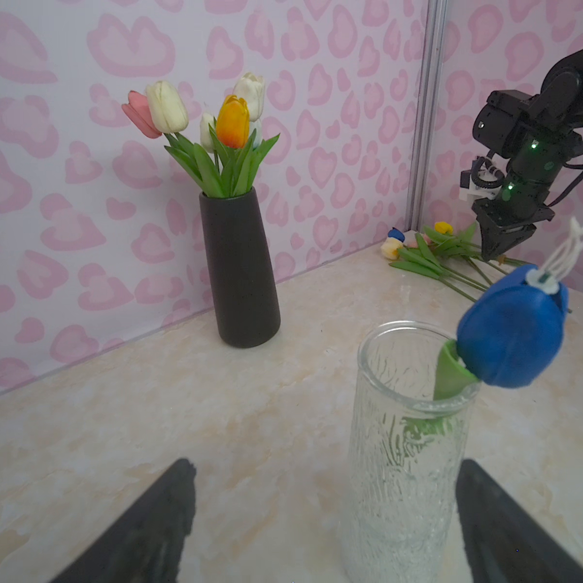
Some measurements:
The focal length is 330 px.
Question: Would it be a mistake to describe the blue tulip at column 510, row 331 as being to the right of the black vase in this photo?
Answer: no

Question: Would the blue tulip at column 510, row 331 take up more of the picture if it were relocated to the black vase's position?
Answer: no

Question: Cutting a strip off one side of this photo to lose the black vase but keep the blue tulip at column 510, row 331, which side should I cut, left or right?
Answer: left

Question: Which side should I shove the cream tulip at column 166, row 106 from, right or left, so it slides out of the frame across the more distant side edge?
Answer: left

